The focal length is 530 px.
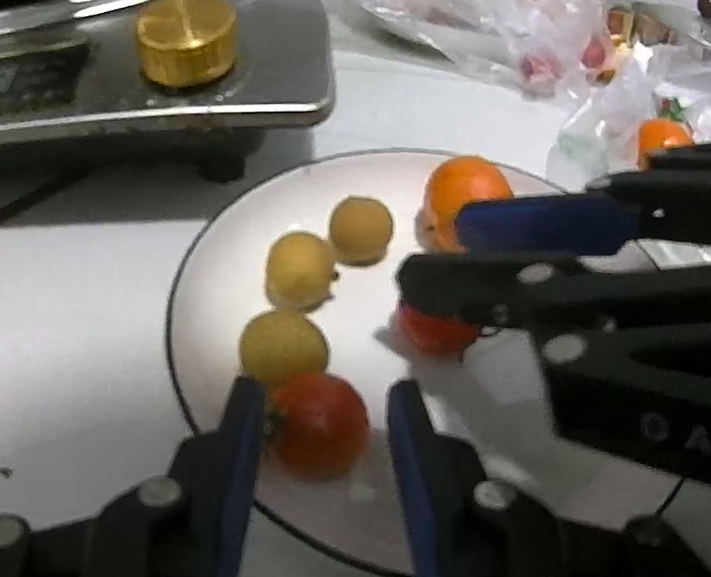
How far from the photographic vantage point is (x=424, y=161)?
221 mm

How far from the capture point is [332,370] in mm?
166

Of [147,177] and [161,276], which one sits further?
[147,177]

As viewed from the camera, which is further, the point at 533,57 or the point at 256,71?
the point at 533,57

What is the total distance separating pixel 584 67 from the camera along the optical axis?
38.3cm

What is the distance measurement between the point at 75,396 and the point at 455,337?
12.7 cm

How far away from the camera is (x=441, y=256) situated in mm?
136

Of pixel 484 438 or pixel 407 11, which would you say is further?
pixel 407 11

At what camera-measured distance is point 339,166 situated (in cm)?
21.3

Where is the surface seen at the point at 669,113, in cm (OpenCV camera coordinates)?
(22.3, -11.9, 30.7)

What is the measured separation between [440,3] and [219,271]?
30.9cm

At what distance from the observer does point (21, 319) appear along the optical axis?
176mm

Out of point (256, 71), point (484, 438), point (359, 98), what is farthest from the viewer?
point (359, 98)

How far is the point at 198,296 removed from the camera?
0.157 metres

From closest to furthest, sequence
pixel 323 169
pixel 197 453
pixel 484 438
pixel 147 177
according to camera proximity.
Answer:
pixel 197 453, pixel 484 438, pixel 323 169, pixel 147 177

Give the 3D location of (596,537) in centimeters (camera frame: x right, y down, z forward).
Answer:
(4.0, 4.0, 7.2)

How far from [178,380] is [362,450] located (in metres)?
0.052

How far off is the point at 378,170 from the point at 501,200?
76 mm

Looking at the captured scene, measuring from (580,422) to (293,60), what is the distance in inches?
6.79

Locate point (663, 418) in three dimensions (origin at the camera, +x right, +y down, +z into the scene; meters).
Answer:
(0.044, 0.019, 0.063)

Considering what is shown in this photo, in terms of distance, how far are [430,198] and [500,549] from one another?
0.480 feet

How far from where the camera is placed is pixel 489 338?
0.182m

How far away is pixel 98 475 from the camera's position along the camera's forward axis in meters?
0.138
